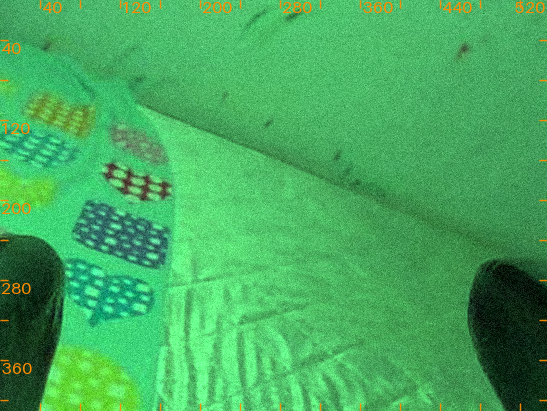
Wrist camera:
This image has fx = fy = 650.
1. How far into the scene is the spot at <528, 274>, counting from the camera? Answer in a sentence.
The spot at <528, 274> sits about 0.09 m away.
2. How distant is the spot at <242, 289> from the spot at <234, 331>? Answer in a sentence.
I get 0.11 m.
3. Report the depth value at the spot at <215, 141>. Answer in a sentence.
It's about 1.44 m away.
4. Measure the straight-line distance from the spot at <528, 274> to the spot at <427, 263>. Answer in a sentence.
They're about 1.29 m apart.
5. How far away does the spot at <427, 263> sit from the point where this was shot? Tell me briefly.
Estimated at 1.34 m.
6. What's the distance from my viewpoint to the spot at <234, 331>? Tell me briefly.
0.81 m or so.
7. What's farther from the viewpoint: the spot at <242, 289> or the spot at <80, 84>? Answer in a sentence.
That's the spot at <80, 84>.
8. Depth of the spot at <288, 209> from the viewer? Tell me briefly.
Looks like 1.27 m.
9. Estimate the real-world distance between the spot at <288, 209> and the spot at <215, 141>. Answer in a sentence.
I'd say 0.28 m.
